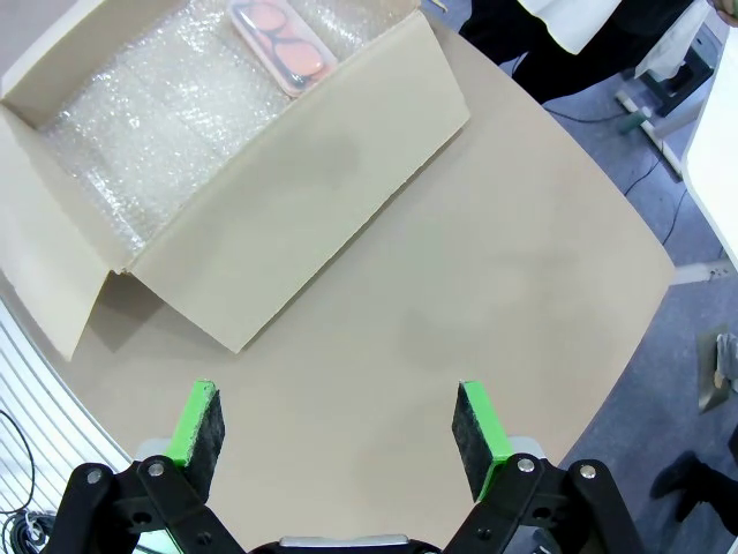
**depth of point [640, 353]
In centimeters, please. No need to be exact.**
The camera is 130 centimeters from point [640, 353].

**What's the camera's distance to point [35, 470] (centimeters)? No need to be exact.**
Roughly 31 centimeters.

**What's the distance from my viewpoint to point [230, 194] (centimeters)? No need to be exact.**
It's about 30 centimeters away.

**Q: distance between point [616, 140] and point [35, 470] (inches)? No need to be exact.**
My estimate is 76 inches.

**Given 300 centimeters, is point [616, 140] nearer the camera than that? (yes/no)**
Yes.

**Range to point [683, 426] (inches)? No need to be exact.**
Depth: 51 inches.

